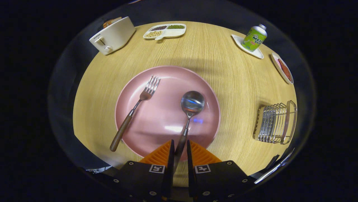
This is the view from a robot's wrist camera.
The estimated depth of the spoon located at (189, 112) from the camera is 16.2 centimetres.
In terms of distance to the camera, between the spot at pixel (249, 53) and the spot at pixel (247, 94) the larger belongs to the spot at pixel (249, 53).
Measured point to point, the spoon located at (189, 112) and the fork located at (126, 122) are 12.1 centimetres apart.
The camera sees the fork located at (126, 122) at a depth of 15.0 centimetres.
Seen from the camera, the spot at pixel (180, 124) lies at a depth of 17.5 centimetres.
